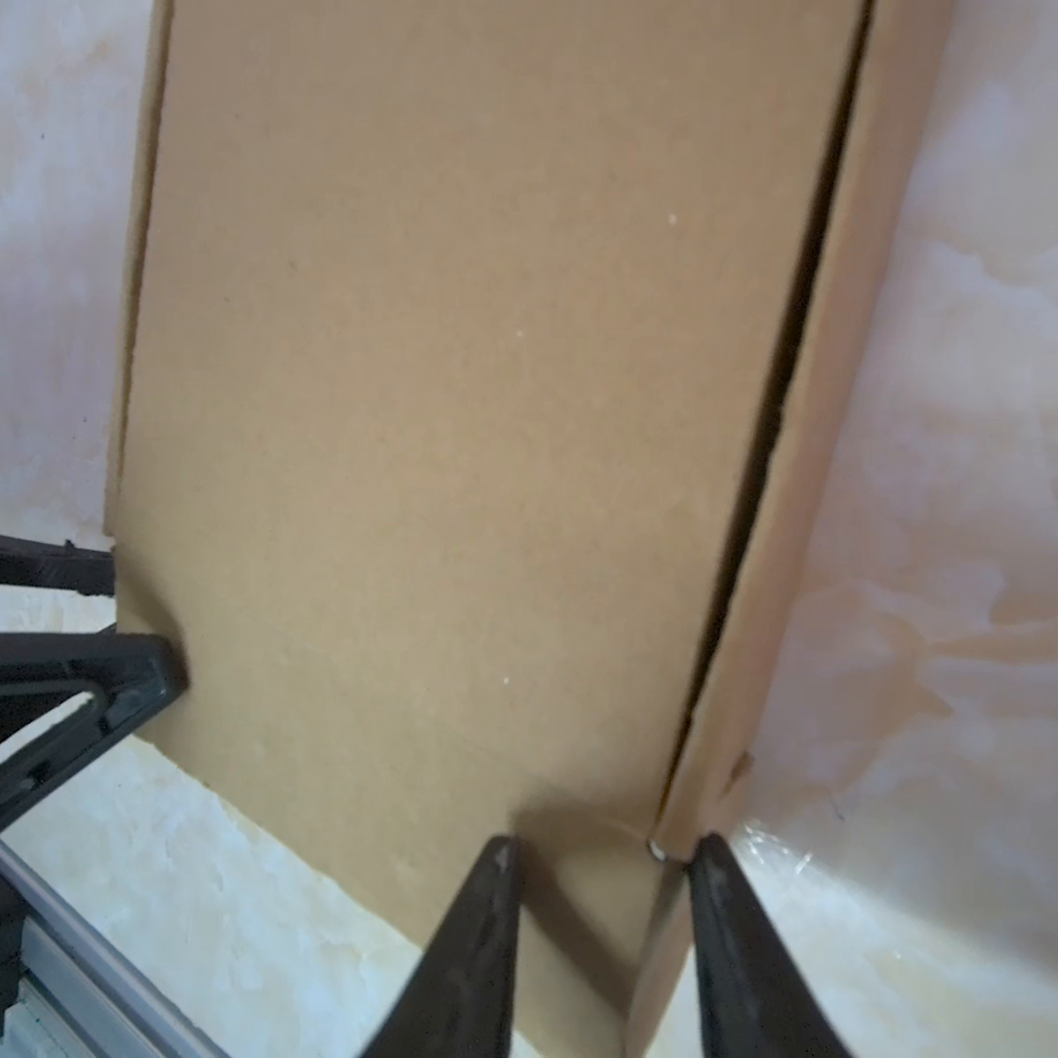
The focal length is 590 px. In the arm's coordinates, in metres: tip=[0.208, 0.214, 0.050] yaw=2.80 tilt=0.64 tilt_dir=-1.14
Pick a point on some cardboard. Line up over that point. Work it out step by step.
Cardboard: at (487, 248)
Spot straight below the gripper: (595, 870)
Offset right in the picture ≈ -0.016 m
Offset up in the picture ≈ 0.092 m
Picture right, in the arm's axes = (cos(yaw), sin(yaw)) = (cos(2.80), sin(2.80)) = (-0.942, 0.335)
Picture up, in the arm's axes = (-sin(yaw), cos(yaw)) = (-0.335, -0.942)
Move = offset right × picture right + offset up × picture up = -0.016 × (-0.942, 0.335) + 0.092 × (-0.335, -0.942) = (-0.016, -0.092) m
New position = tip + move = (0.208, 0.214) + (-0.016, -0.092) = (0.192, 0.122) m
Distance to move = √((-0.016)² + (-0.092)²) = 0.093 m
Lined up to begin with (within 0.02 m)? 0.093 ≥ 0.02, so no
